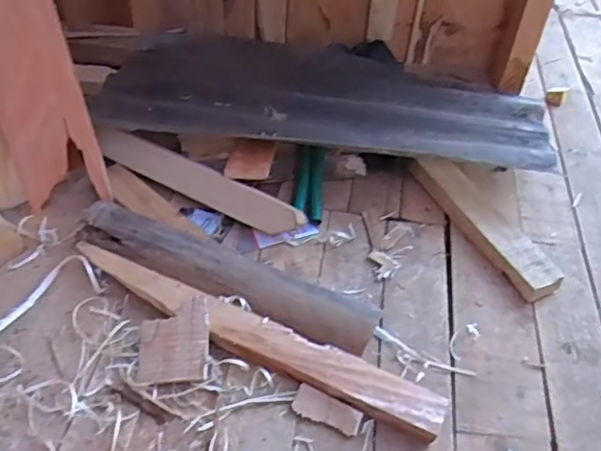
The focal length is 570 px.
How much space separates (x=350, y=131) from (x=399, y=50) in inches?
11.67

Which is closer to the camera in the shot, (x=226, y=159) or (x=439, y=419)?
(x=439, y=419)

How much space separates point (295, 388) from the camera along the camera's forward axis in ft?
2.194

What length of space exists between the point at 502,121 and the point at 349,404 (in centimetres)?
57.0

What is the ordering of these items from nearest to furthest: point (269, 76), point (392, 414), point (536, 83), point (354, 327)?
point (392, 414) < point (354, 327) < point (269, 76) < point (536, 83)

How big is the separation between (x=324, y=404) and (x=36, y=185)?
0.529 meters

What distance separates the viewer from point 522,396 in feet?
2.205

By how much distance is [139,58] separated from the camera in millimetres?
1101

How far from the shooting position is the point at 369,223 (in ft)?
2.847

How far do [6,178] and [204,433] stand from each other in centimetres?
49.5

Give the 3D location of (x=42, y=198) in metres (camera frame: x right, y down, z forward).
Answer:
(-0.386, -0.041, 0.854)

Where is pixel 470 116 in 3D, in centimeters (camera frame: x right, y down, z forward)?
(28.9, -18.5, 96.6)

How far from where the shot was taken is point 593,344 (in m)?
0.735

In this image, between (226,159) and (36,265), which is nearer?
(36,265)

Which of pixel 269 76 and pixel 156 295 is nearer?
pixel 156 295

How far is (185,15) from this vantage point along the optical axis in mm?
1148

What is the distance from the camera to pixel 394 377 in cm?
66.7

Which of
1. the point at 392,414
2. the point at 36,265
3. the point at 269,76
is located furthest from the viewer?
the point at 269,76

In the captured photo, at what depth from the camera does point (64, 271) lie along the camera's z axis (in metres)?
0.767

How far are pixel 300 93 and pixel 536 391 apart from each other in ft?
2.005

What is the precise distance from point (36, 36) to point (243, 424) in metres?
0.561

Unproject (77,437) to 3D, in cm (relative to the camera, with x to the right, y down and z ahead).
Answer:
(-24.5, 23.3, 62.7)

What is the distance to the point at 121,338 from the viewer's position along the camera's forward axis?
0.703 m
